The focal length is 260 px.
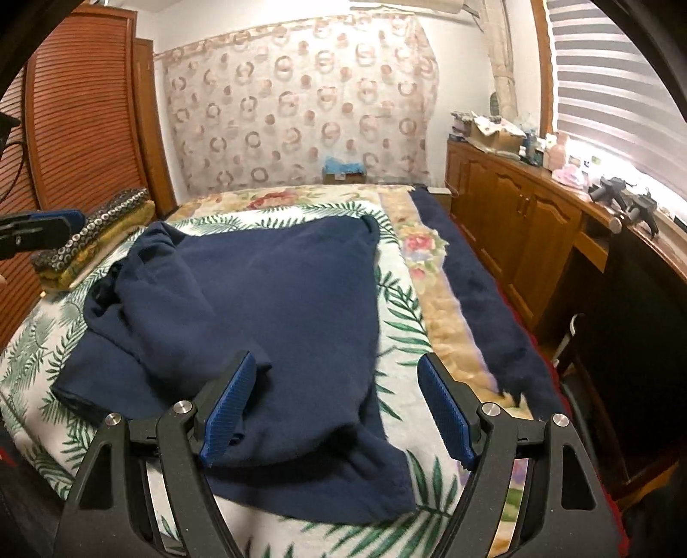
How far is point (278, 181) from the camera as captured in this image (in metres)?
2.09

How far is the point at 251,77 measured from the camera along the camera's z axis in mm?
1542

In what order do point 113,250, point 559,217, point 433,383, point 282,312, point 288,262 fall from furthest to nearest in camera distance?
1. point 559,217
2. point 113,250
3. point 288,262
4. point 282,312
5. point 433,383

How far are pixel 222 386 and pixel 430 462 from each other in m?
0.12

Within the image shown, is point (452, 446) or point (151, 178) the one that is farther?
point (151, 178)

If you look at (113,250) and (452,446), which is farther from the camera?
(113,250)

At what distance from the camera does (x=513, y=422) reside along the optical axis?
6.1cm

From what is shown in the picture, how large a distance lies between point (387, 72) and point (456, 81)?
57.9 cm

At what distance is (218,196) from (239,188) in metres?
0.76

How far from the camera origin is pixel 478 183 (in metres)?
1.48

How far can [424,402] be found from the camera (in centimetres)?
15.2

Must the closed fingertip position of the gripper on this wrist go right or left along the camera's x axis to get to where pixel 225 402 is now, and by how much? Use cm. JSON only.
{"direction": "left", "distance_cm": 3.8}

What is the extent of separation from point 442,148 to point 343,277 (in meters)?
2.18

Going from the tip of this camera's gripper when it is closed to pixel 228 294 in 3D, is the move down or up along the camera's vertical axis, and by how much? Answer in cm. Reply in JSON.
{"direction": "up", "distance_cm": 2.7}

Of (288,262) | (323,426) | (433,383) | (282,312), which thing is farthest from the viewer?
(288,262)

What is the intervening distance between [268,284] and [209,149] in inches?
89.26

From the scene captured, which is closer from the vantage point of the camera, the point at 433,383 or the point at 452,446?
the point at 452,446

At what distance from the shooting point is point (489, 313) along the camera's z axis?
0.56 metres

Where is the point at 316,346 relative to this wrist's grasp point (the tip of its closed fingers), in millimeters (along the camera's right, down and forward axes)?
(-14, 4, 46)

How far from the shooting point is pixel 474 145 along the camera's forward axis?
4.685 ft

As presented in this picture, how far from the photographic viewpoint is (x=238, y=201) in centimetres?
135.6

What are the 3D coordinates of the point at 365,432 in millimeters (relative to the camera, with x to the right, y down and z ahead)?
(15, 78, 124)

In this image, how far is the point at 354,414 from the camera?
4.91 inches

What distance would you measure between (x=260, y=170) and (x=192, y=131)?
76.1 centimetres

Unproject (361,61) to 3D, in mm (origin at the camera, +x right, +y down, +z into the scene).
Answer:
(194, -1704, 1479)

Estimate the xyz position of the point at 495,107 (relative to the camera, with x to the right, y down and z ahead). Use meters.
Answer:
(1.284, -1.431, 1.490)

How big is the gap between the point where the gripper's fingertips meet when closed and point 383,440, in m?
0.06
